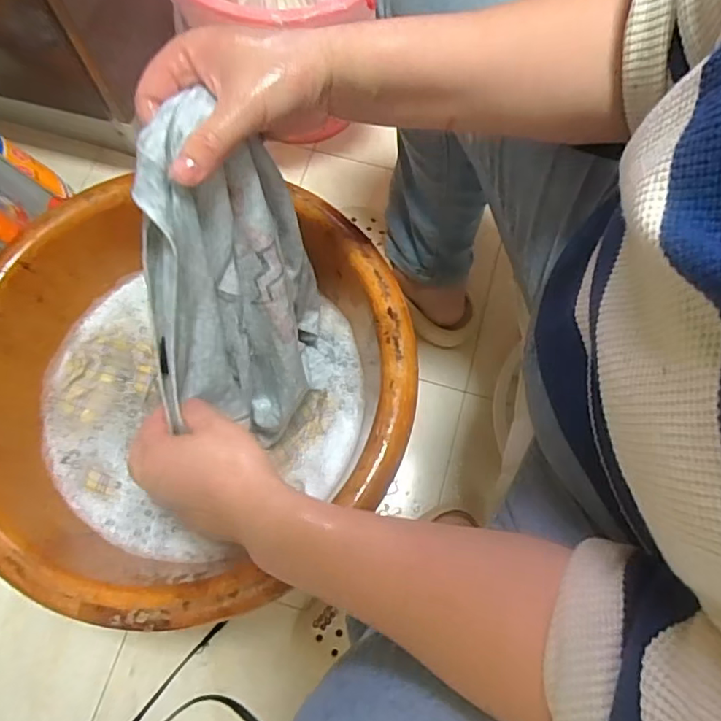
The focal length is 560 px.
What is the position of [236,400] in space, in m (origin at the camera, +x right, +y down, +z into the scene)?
(-0.097, 0.031, 0.438)

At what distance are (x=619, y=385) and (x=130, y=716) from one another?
0.624 m

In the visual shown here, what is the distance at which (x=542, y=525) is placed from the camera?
35.8 centimetres

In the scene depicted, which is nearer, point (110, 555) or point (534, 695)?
point (534, 695)

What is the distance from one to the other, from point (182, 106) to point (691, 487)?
0.297m

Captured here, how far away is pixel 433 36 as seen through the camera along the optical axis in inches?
12.26

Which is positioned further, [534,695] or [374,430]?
[374,430]

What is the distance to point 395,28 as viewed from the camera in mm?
312

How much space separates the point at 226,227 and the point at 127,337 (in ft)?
0.894

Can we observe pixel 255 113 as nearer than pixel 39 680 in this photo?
Yes

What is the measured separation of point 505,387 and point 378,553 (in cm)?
45.0

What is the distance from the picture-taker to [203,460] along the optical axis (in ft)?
1.082

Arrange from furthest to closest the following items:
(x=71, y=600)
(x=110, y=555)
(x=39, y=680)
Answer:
(x=39, y=680) > (x=110, y=555) > (x=71, y=600)

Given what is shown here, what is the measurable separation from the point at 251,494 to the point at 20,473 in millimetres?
276

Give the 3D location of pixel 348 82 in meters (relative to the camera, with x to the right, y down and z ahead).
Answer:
(-0.007, -0.157, 0.315)

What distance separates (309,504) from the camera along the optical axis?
0.314 metres

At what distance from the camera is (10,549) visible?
40.5cm

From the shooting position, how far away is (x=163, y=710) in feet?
1.944

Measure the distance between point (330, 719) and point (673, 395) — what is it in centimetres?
22.1

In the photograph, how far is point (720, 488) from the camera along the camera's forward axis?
0.175 meters

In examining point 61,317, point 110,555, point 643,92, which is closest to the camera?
point 643,92

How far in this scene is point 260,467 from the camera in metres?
0.330

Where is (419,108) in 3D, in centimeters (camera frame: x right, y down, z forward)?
(3.6, -15.2, 33.5)
